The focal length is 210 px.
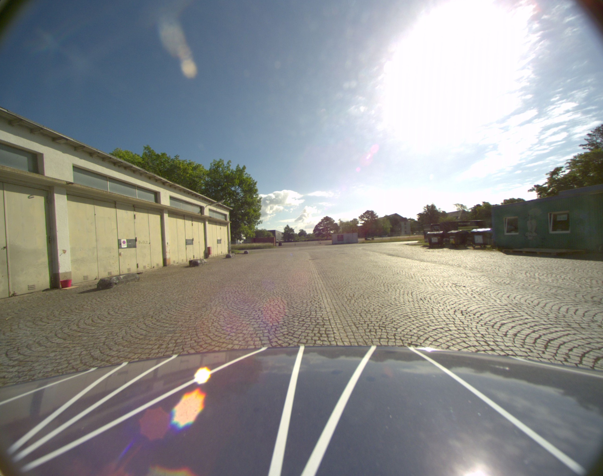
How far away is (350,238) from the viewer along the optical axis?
5151 cm

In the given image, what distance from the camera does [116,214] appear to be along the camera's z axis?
1037cm

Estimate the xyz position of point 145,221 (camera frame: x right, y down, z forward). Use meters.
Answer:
(-9.10, -1.10, 12.22)

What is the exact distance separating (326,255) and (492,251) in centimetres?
1153

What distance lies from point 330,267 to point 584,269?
9.36 m

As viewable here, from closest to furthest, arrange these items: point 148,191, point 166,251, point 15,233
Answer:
point 15,233 → point 148,191 → point 166,251

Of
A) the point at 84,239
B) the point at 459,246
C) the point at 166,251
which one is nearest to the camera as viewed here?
the point at 84,239

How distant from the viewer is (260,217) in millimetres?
33561

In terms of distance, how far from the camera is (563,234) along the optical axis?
444 inches

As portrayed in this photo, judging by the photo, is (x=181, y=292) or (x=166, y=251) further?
(x=166, y=251)

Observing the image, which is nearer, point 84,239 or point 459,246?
point 84,239

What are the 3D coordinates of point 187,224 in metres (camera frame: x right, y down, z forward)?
(-9.08, -1.27, 16.67)

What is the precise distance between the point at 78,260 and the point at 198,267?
5.35 meters

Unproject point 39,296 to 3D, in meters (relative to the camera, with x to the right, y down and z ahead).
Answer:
(-8.86, 1.88, 7.14)

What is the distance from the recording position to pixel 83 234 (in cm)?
878

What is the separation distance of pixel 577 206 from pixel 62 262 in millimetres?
22890

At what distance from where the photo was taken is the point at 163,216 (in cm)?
1369

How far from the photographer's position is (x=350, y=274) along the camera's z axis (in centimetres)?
920

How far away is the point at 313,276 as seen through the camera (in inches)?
369

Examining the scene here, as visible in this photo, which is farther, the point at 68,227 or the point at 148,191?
the point at 148,191

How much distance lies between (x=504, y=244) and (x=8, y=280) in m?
24.0

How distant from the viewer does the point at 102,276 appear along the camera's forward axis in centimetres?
948

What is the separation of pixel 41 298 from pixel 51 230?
239 cm
